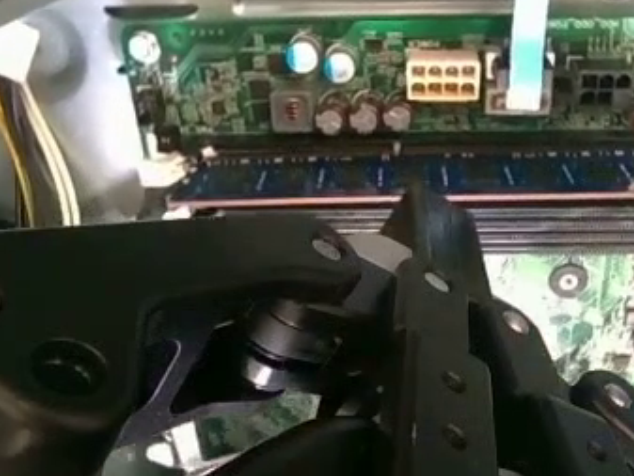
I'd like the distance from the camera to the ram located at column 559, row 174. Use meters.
0.18 meters.

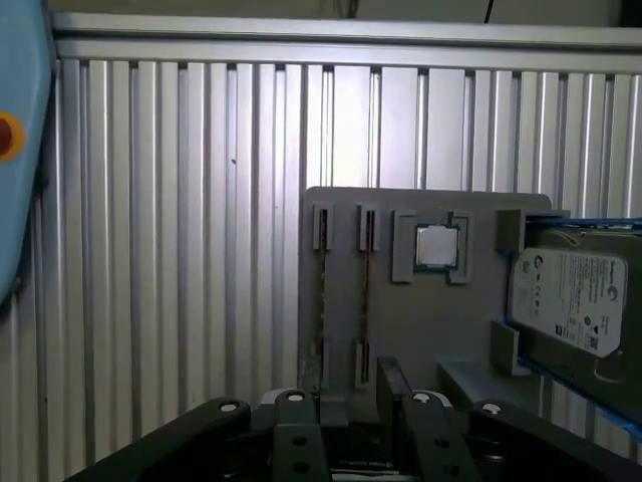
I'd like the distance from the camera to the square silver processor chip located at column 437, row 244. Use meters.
0.31 meters.

